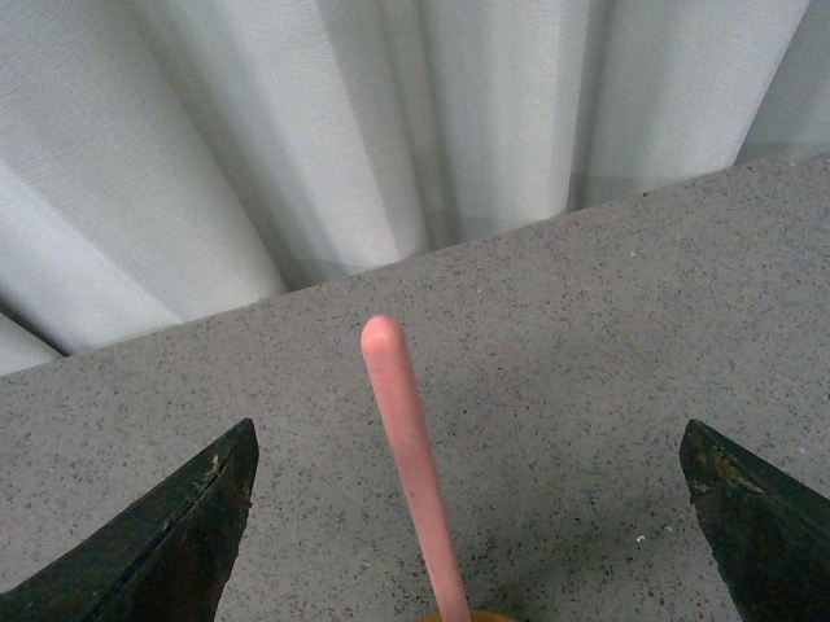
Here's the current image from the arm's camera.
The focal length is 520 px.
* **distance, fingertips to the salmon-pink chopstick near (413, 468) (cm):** 1.1
